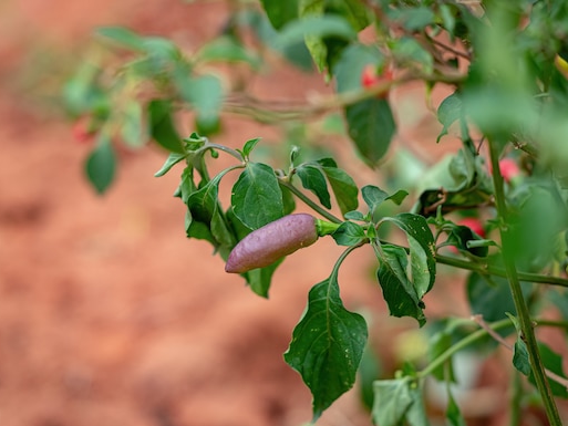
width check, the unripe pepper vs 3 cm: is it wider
No
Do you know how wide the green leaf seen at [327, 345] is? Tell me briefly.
3.0 cm
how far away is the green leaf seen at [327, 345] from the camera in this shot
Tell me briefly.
Roughly 56.7 cm.
